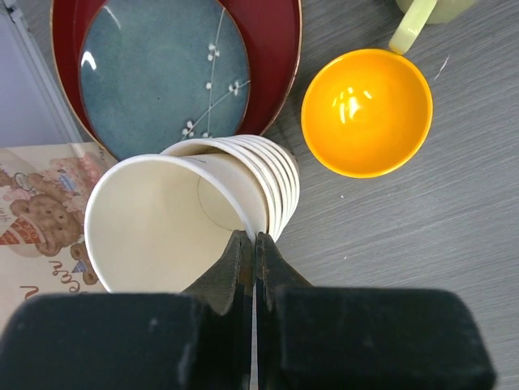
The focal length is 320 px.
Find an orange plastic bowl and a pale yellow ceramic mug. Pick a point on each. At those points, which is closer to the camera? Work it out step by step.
Orange plastic bowl: at (366, 117), depth ~ 31.2 cm
Pale yellow ceramic mug: at (420, 11), depth ~ 21.9 cm
Comparison: 21.9 < 31.2
Closer to the camera: pale yellow ceramic mug
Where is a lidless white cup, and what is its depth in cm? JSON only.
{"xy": [163, 214], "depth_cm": 20.0}
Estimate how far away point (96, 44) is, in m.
0.36
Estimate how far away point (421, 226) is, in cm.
34.4
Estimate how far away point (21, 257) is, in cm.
25.5
